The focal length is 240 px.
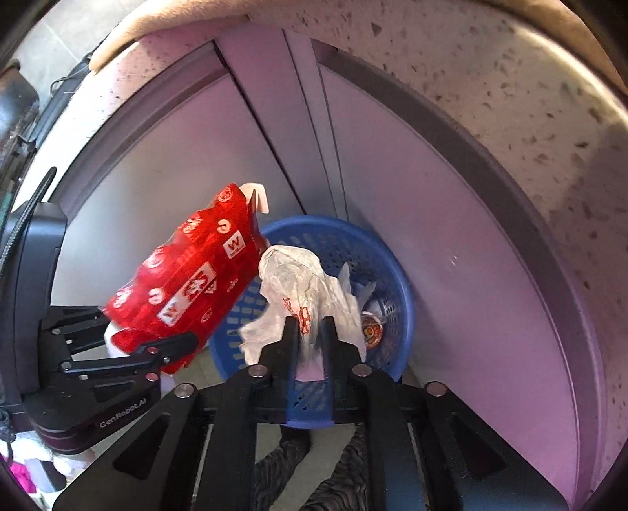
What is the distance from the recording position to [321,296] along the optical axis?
130mm

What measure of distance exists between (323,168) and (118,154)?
24.7 centimetres

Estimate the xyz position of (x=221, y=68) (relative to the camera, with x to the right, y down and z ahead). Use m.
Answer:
(-0.067, -0.145, 0.129)

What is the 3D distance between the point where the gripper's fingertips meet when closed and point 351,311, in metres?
0.025

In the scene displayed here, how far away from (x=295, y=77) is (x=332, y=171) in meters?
0.135

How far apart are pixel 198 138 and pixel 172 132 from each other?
0.027m

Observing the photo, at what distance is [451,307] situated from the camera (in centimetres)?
17.0

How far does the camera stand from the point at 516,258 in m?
0.073

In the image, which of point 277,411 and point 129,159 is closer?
point 277,411

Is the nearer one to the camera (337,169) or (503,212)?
(503,212)

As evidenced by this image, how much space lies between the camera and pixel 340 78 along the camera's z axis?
0.119m

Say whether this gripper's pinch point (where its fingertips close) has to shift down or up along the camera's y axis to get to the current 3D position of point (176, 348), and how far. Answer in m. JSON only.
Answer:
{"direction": "down", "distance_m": 0.020}

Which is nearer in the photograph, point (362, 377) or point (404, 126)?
point (362, 377)

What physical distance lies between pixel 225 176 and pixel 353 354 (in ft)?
0.723

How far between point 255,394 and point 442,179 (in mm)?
120

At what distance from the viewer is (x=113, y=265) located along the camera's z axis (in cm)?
23.0

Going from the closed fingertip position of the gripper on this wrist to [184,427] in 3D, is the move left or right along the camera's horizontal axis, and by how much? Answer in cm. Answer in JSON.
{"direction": "left", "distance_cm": 3.6}

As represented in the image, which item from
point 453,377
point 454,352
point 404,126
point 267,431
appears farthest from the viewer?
point 267,431

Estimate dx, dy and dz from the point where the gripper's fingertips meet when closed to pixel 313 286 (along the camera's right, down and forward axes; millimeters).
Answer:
(1, -23, 1)

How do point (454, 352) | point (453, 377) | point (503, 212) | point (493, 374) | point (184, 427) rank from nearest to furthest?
point (184, 427), point (503, 212), point (493, 374), point (454, 352), point (453, 377)

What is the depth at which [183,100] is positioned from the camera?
0.136 metres

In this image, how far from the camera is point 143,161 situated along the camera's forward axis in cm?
15.9

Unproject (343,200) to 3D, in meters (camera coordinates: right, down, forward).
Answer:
(0.046, -0.084, 0.324)

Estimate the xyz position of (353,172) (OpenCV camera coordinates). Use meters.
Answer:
(0.042, -0.085, 0.218)

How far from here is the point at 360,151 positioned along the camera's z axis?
0.565 ft

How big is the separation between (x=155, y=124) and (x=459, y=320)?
0.289 meters

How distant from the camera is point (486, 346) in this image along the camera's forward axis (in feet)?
0.434
